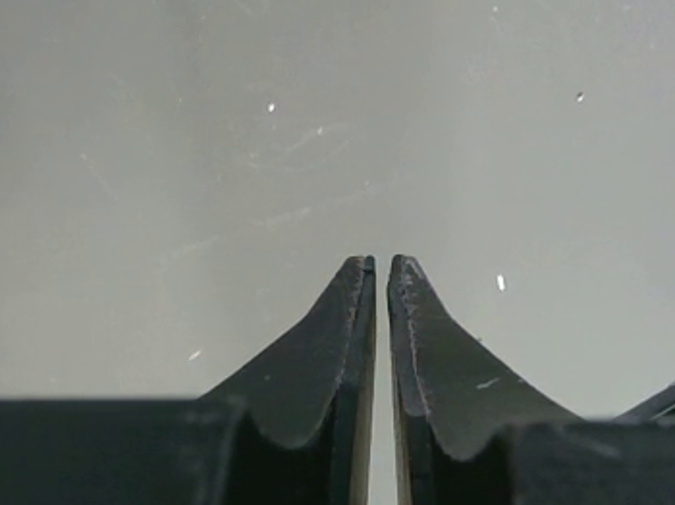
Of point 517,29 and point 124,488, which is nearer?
point 124,488

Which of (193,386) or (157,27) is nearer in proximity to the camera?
(157,27)

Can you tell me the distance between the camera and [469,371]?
9.2 cm

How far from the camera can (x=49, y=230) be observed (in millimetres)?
235

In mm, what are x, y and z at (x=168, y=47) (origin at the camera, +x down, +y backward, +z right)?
(-64, -232, -52)

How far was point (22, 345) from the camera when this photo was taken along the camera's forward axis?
0.804 ft

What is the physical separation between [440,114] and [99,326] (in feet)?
0.481

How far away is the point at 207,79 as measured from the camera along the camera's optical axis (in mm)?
241

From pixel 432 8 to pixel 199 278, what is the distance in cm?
12.9

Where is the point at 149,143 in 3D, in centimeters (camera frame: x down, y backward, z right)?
(-3.5, -24.0, -6.0)

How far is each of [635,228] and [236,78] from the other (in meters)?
0.230

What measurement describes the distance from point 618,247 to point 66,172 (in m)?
0.265

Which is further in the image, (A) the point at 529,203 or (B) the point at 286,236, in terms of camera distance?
(A) the point at 529,203

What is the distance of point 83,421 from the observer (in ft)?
0.118

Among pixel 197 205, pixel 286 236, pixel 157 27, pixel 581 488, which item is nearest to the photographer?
pixel 581 488

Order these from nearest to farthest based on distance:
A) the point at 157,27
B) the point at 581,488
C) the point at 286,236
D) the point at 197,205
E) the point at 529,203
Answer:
the point at 581,488 < the point at 157,27 < the point at 197,205 < the point at 286,236 < the point at 529,203

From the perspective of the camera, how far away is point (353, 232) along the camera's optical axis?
0.291 m

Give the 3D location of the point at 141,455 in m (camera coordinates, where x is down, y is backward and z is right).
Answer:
(0.009, -0.034, -0.009)

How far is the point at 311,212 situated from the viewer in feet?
0.915

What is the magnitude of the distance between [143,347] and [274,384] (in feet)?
0.620

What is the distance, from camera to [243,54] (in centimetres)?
24.4

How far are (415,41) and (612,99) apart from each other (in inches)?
4.52

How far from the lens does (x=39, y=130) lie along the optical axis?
223 mm
